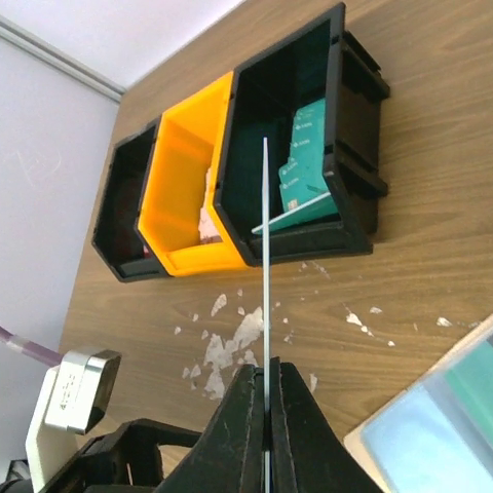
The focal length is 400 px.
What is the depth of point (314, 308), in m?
0.331
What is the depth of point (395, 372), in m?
0.270
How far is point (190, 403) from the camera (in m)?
0.406
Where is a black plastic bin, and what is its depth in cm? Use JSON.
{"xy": [116, 241], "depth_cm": 51.8}
